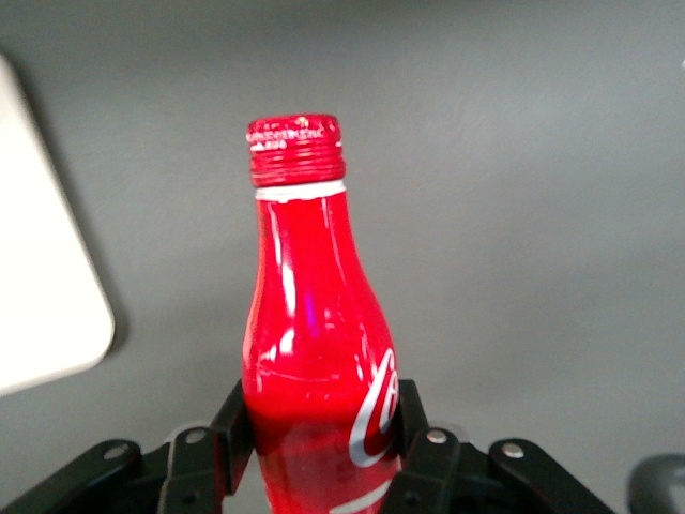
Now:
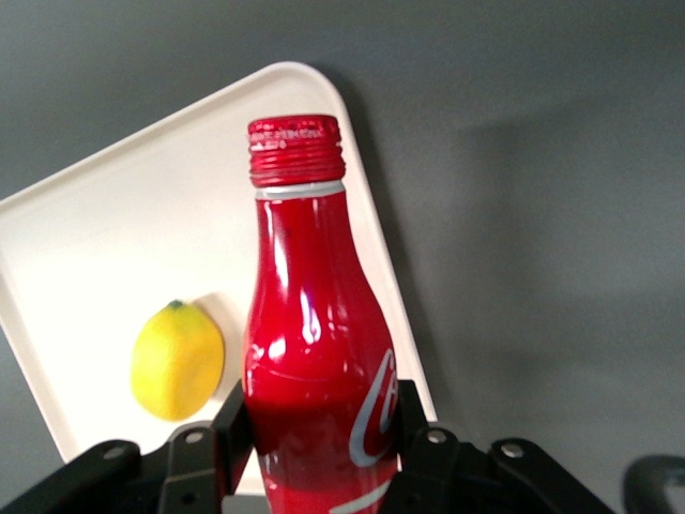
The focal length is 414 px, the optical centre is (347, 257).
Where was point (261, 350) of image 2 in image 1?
moved
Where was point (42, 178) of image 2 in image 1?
out of view
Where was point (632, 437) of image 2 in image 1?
[219, 284]
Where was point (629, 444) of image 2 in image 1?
[219, 289]
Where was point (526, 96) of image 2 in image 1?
[130, 73]
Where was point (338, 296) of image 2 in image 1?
moved
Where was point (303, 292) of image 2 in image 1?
moved
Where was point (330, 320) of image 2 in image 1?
moved
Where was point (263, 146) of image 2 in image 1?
moved
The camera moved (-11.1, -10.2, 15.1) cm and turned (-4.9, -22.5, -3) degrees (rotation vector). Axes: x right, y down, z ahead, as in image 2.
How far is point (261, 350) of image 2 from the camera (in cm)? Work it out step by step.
In image 1: it moved, so can't triangulate
Depth by eye ≈ 11.5 cm
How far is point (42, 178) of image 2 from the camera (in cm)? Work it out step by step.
In image 1: out of view, so can't triangulate
Depth by eye ≈ 31.9 cm
